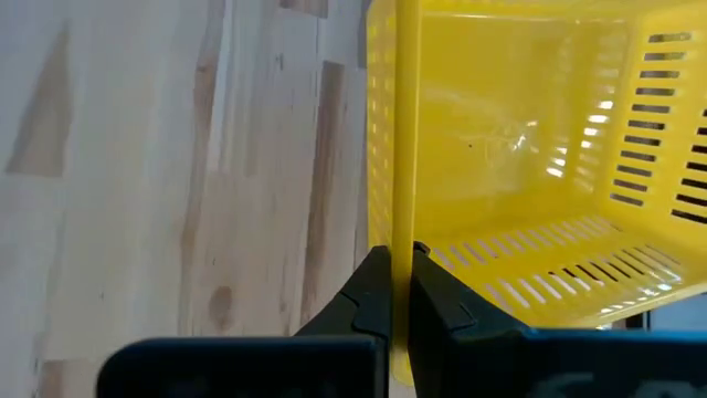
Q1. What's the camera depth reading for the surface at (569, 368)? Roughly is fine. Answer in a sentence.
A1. By my estimate, the surface at (569, 368) is 3 centimetres from the camera.

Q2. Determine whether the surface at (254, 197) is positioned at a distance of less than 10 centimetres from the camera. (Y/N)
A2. N

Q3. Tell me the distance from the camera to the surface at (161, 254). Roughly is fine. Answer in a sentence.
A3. The surface at (161, 254) sits 27 centimetres from the camera.

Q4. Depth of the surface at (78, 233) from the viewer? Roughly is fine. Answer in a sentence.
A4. The distance from the camera to the surface at (78, 233) is 25 centimetres.

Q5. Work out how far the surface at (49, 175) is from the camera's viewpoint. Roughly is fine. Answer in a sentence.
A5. The camera depth at the surface at (49, 175) is 25 centimetres.

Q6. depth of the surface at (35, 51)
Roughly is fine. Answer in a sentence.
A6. The distance from the camera to the surface at (35, 51) is 25 centimetres.

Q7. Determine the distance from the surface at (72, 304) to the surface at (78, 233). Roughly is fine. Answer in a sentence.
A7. The surface at (72, 304) and the surface at (78, 233) sit about 5 centimetres from each other.

